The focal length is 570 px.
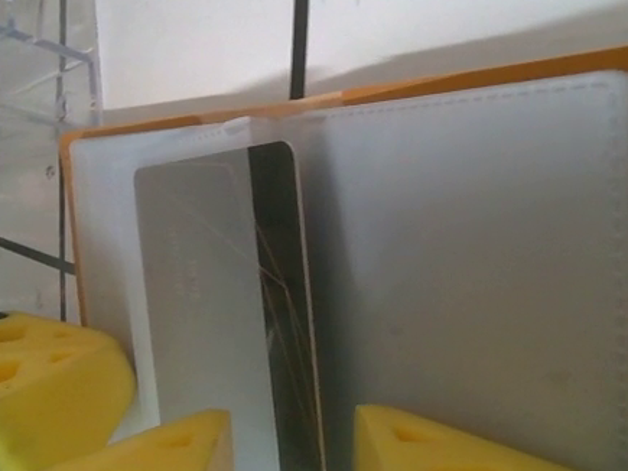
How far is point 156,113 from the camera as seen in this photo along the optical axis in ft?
0.468

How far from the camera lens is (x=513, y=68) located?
8.4 centimetres

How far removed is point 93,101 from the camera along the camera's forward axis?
16.0 centimetres

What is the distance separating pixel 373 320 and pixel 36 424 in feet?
0.254

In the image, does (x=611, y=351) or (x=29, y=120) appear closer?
(x=611, y=351)

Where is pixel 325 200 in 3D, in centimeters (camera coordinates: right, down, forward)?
(0.2, -0.6, 9.2)

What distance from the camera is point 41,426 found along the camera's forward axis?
0.117 meters

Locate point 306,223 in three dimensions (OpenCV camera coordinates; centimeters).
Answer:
(-0.1, -0.2, 9.5)

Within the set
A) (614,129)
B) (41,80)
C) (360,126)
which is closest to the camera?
(614,129)

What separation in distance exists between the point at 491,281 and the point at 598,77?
1.07 inches

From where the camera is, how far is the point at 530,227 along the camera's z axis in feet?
0.233

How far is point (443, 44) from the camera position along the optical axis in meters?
0.092

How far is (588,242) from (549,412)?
0.022m

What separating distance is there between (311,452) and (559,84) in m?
0.066

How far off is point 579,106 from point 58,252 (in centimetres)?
16.5

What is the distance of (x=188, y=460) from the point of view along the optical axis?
0.072 meters

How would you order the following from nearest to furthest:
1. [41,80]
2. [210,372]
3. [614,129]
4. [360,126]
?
1. [614,129]
2. [360,126]
3. [210,372]
4. [41,80]

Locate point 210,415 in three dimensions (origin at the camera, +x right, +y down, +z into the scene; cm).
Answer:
(-1.6, 2.7, 8.5)

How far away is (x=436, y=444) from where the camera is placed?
0.252 ft

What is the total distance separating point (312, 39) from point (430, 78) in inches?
1.10

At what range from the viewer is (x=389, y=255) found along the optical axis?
8.5 cm

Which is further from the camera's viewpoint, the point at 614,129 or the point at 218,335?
the point at 218,335

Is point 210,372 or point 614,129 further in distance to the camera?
point 210,372
